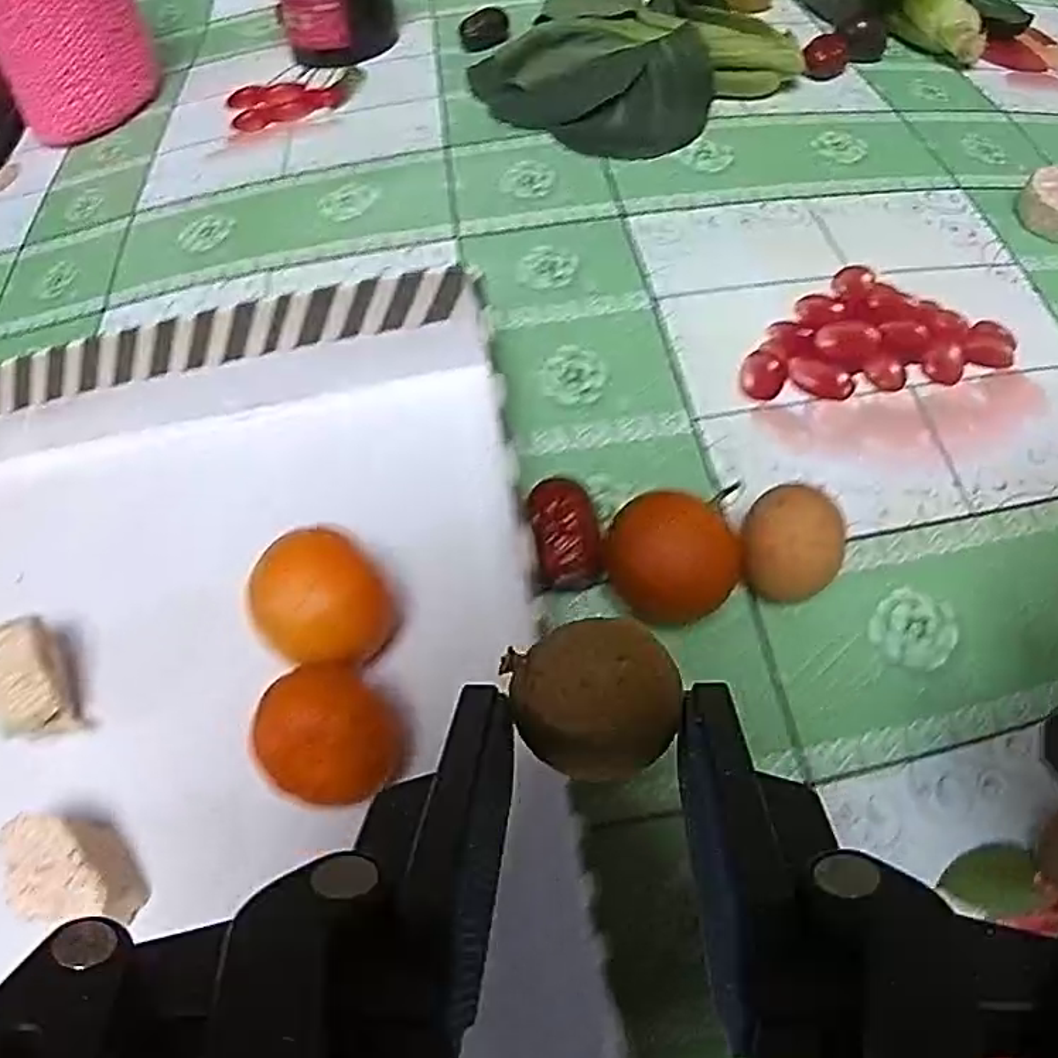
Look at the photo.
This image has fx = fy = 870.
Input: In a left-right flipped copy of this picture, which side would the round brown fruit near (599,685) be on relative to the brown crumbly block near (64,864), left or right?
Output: Left
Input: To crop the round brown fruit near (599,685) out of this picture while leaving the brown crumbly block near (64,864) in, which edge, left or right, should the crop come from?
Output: Right
